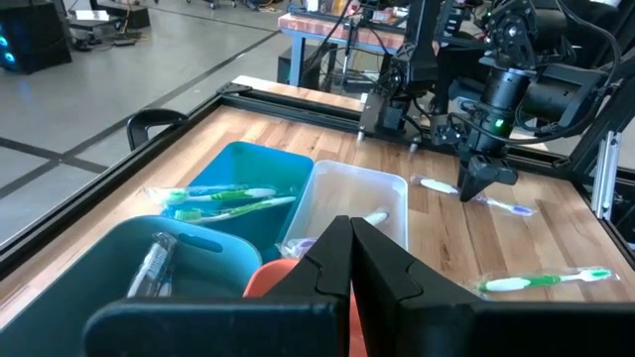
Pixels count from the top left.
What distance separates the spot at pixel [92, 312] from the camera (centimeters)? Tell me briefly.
About 28 cm from the camera.
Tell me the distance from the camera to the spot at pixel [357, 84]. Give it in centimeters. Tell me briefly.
Approximately 265 cm.
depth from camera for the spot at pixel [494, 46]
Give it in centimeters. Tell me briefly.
Estimated at 41 cm.
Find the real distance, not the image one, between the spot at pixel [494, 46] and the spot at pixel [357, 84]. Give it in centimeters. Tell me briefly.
About 233 cm apart.
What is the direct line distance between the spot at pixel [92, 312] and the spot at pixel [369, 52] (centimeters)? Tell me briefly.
It's about 153 cm.
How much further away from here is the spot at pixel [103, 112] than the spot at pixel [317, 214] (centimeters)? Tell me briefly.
The gap is 186 cm.
